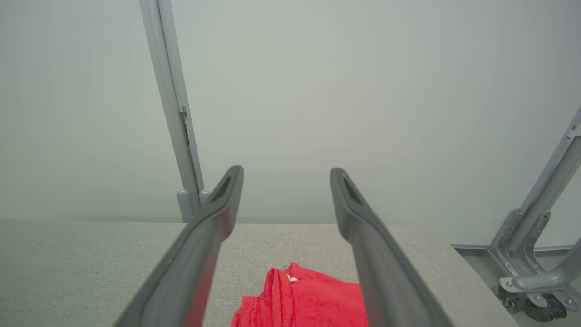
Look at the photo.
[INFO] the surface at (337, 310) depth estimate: 8.8 inches
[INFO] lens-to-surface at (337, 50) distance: 19.5 inches
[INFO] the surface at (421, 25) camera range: 18.4 inches
